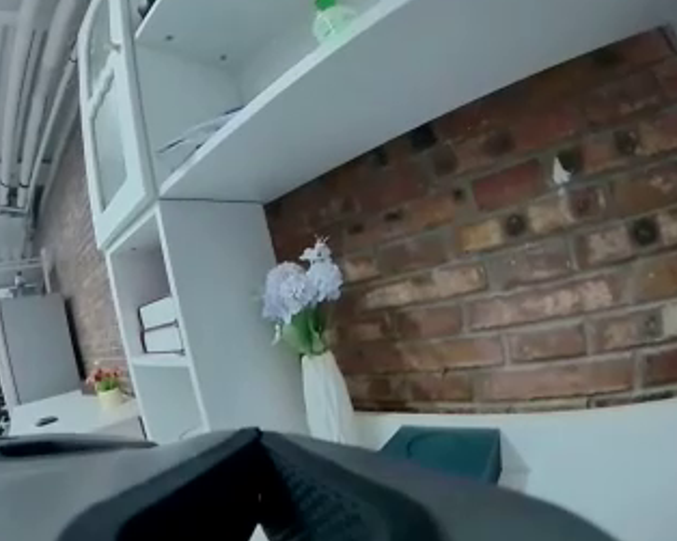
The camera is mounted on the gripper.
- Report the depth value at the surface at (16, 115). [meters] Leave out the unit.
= 1.223
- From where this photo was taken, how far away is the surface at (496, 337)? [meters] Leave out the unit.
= 0.501
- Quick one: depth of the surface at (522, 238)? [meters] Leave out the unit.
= 0.468
